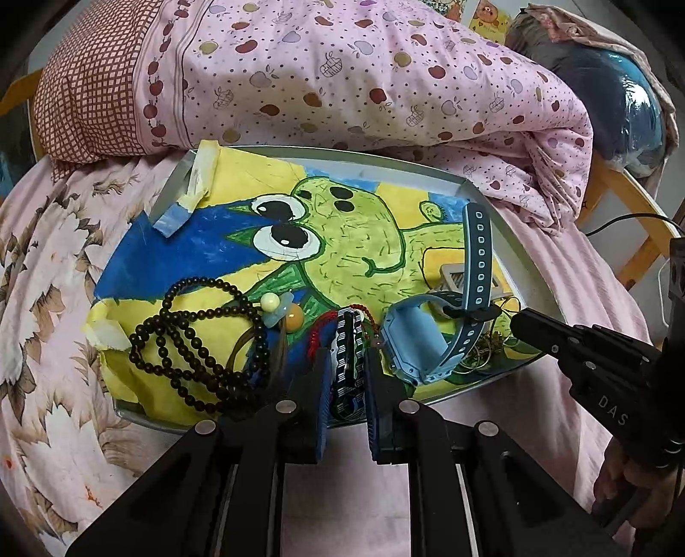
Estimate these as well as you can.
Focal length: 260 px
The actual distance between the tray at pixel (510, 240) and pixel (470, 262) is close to 8.2 in.
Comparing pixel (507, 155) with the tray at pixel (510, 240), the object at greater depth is pixel (507, 155).
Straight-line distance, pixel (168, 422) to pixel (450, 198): 14.0 in.
